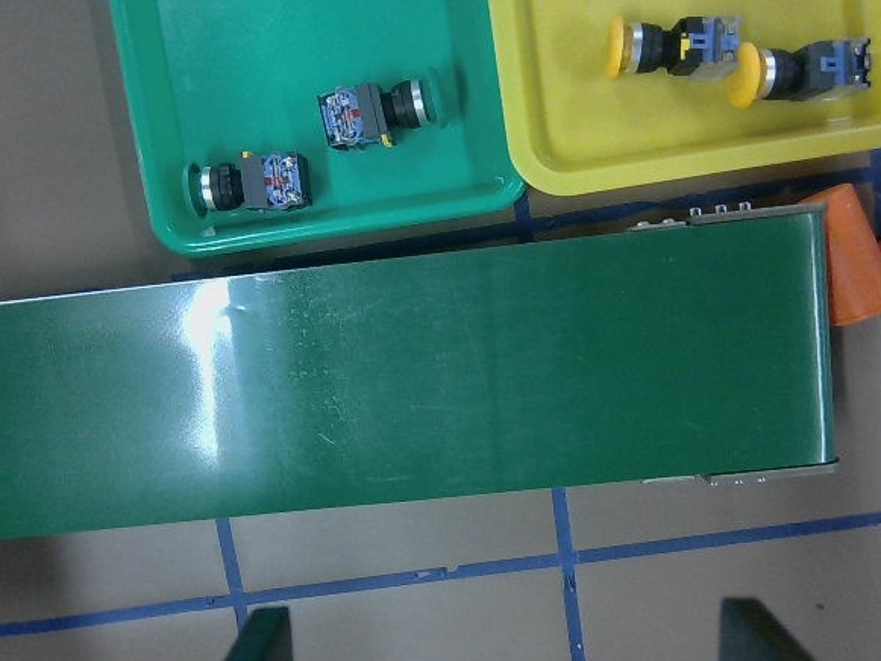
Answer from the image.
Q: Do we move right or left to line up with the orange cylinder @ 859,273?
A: right
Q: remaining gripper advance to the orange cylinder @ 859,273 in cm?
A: 29.5 centimeters
